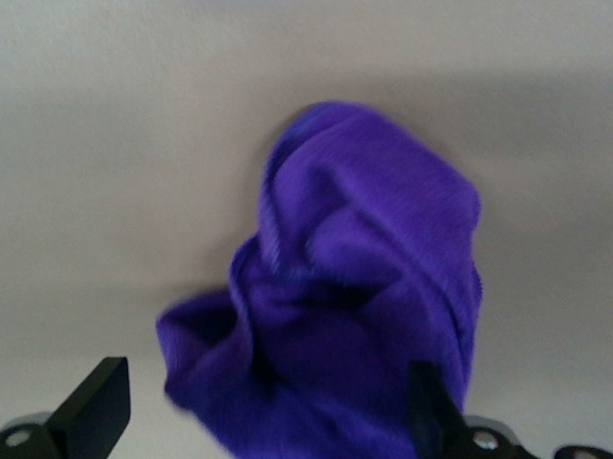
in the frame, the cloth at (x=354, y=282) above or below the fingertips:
Above.
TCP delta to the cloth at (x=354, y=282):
Right 0.027 meters, then up 0.032 meters, then back 0.003 meters.
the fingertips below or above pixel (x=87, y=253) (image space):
Below.
